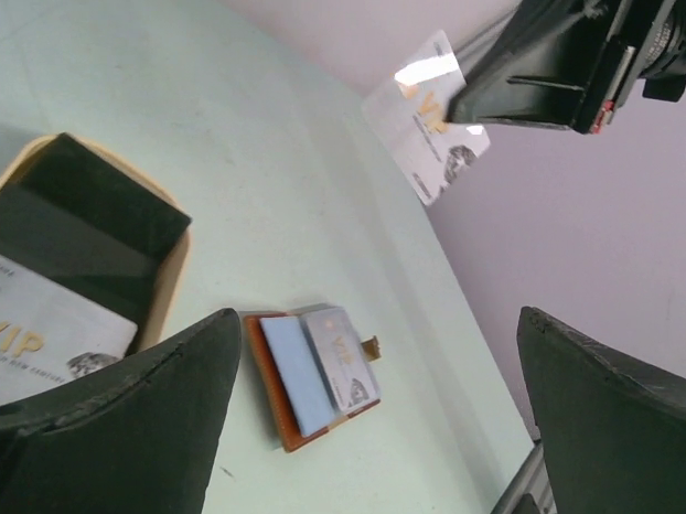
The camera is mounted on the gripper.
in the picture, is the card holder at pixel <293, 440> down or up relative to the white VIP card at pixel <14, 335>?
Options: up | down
down
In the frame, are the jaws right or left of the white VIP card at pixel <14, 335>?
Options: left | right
right
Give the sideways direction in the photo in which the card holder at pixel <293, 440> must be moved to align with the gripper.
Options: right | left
right
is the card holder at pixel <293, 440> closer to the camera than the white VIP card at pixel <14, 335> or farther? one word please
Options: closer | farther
farther
